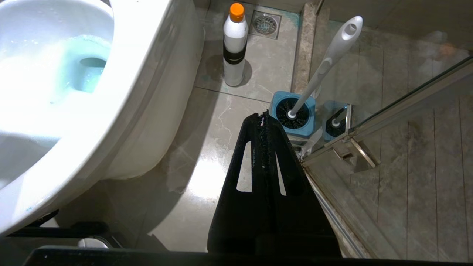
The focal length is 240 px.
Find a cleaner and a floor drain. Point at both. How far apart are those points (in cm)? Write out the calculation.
Cleaner: pixel (234, 44), depth ≈ 55.5 cm
Floor drain: pixel (265, 24), depth ≈ 80.9 cm
Gap in the image plane ≈ 19.6 cm
Depth gap = 80.9 − 55.5 = 25.4 cm
Straight-line distance = √(gap in the image plane² + depth gap²) = √(19.6² + 25.4²) = 32.1 cm
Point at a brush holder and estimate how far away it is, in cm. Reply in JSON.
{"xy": [293, 115], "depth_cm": 54.8}
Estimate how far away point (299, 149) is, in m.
0.63
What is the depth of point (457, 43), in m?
0.20
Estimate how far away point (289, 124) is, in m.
0.55
